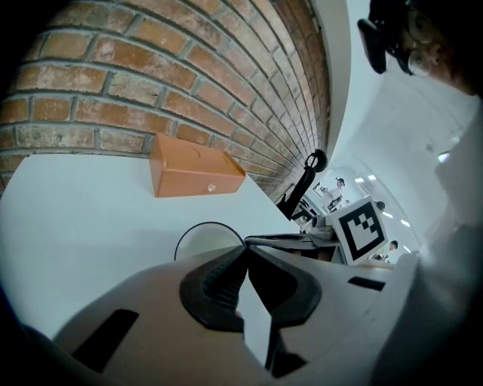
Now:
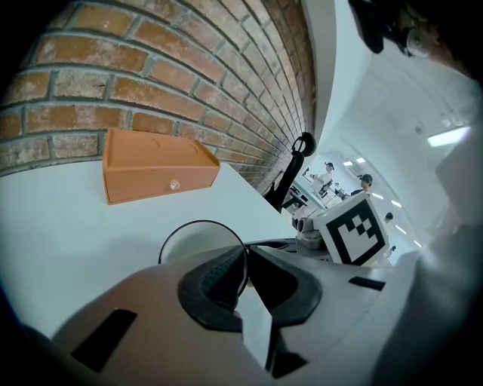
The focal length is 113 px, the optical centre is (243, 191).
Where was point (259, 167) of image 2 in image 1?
[273, 179]
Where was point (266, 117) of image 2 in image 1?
[284, 135]
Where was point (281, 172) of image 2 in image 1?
[293, 184]
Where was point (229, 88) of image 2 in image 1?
[257, 110]
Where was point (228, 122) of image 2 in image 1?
[252, 138]
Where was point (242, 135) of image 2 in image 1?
[262, 150]
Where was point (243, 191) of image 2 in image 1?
[260, 199]
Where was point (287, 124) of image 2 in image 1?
[301, 141]
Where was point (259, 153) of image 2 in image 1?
[274, 166]
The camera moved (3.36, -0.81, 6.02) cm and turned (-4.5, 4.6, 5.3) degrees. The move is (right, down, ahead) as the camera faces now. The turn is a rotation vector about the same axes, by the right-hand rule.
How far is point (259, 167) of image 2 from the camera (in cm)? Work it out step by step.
Match in image 1: (273, 179)
Lens distortion: small
With the camera's turn undone = (273, 179) rotated by (4.5, -4.6, -5.3) degrees = (262, 168)
Parallax in x = 262 - 259 = 3 px, too small to triangulate
Estimated depth: about 88.8 cm
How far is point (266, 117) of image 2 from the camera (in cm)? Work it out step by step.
Match in image 1: (284, 135)
Lens distortion: too large to triangulate
Estimated depth: about 48.3 cm
